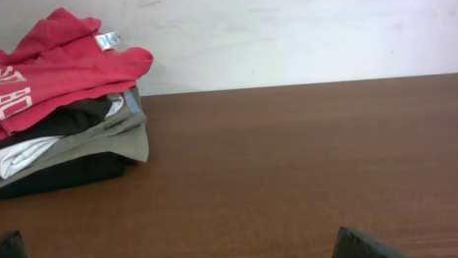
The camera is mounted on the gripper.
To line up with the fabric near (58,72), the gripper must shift left.
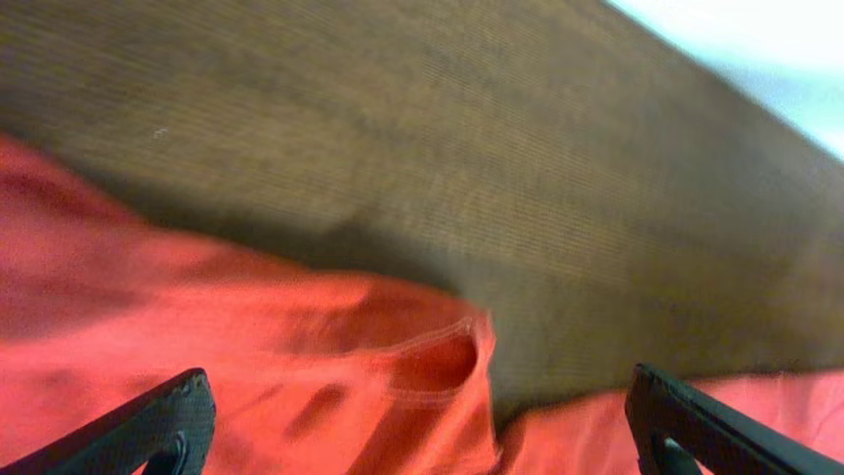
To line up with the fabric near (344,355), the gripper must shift left.
